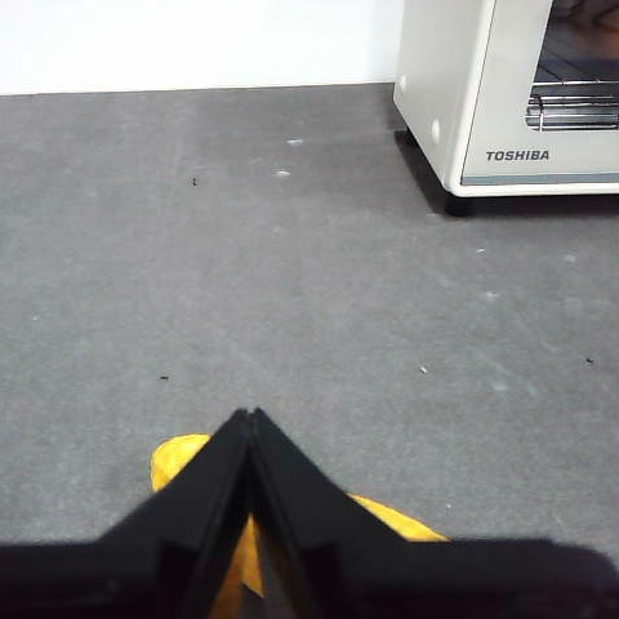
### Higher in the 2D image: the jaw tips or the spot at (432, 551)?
the jaw tips

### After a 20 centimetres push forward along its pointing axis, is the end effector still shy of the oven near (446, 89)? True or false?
true

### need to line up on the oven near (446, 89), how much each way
13.4 centimetres right; 7.2 centimetres up

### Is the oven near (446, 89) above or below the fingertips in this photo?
above

